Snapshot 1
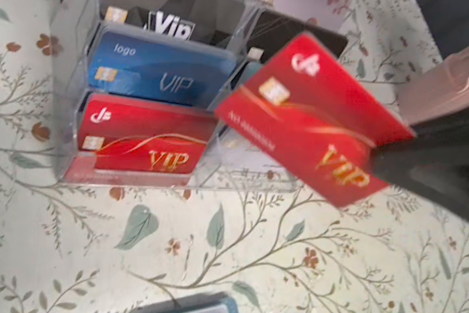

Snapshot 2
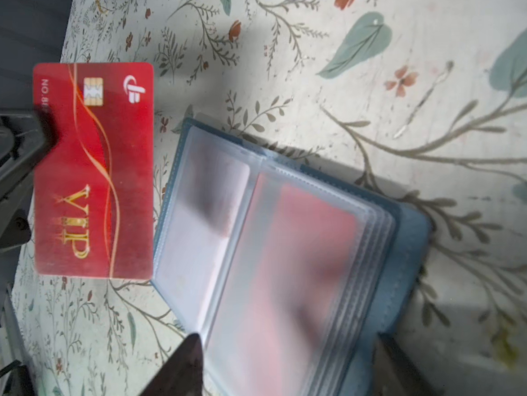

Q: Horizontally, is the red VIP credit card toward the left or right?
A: left
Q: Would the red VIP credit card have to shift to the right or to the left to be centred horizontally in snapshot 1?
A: left
